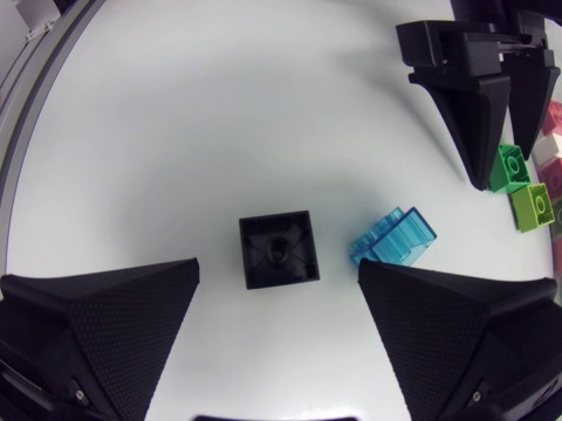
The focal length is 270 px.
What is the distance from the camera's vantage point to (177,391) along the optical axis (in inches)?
4.43

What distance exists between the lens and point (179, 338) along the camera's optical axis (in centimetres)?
12.2

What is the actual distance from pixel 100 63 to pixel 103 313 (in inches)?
9.61

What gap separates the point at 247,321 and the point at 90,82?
0.23 metres

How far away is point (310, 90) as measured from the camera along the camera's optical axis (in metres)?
0.17

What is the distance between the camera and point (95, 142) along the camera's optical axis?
0.504 feet

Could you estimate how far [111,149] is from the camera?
0.15m

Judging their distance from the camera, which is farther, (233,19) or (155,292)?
(233,19)

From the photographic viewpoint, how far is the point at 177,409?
4.29 inches

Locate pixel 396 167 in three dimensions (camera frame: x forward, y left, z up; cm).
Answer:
(15.2, -7.1, 2.6)

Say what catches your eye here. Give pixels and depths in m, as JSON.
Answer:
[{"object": "black brick", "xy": [280, 248], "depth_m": 0.115}]

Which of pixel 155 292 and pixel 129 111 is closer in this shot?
pixel 155 292

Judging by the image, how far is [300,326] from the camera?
12.6 centimetres

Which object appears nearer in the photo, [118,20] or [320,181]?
[320,181]

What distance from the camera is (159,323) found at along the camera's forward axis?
7.3 cm

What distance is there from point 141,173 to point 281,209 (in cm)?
8.9

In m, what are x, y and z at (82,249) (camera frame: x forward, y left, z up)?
(0.132, 0.124, -0.026)

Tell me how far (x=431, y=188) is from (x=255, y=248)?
0.377ft
